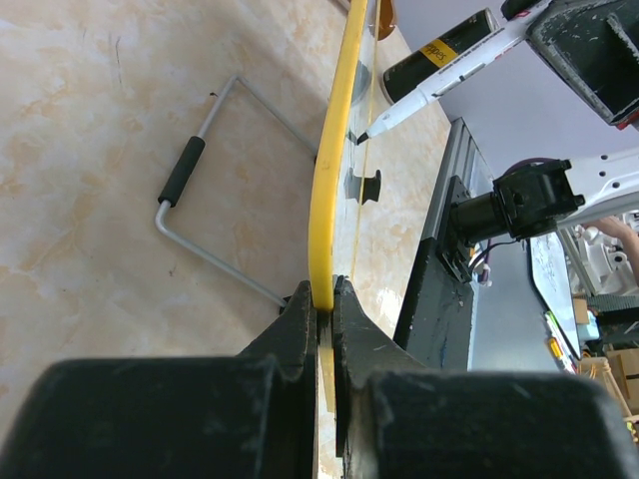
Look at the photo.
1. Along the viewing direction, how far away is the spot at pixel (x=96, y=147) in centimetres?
20.5
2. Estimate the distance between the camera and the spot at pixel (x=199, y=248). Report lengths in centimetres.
23.3
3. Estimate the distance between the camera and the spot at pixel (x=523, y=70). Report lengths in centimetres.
68.6
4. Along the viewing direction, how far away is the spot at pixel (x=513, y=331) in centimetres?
64.5
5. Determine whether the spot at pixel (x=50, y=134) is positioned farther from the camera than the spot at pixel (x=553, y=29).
Yep.
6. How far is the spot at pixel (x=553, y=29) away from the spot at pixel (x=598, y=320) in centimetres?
539.5
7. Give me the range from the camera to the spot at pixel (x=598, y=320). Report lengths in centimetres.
446.5
